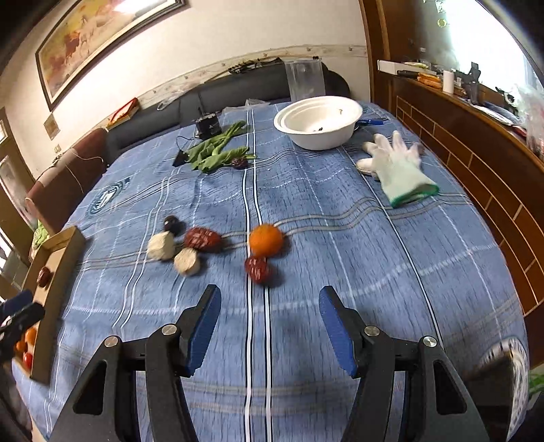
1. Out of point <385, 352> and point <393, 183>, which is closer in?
point <385, 352>
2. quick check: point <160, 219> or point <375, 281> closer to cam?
point <375, 281>
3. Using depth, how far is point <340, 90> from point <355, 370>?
136.3 cm
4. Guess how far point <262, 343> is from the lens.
14.3 cm
